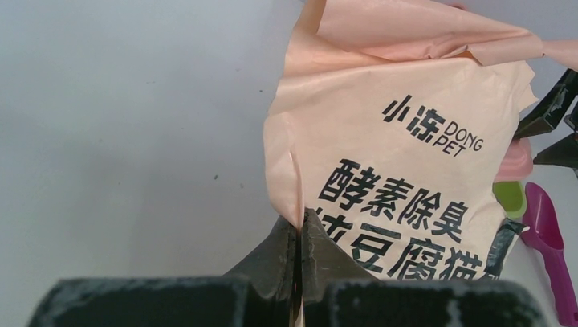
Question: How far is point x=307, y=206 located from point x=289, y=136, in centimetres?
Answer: roughly 3 cm

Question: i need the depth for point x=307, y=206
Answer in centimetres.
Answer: Maybe 14 cm.

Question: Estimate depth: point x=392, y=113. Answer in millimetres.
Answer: 138 mm.

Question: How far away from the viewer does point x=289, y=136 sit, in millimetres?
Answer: That's 122 mm.

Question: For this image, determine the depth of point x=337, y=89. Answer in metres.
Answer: About 0.13 m from the camera.

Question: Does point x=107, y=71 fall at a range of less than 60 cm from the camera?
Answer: Yep

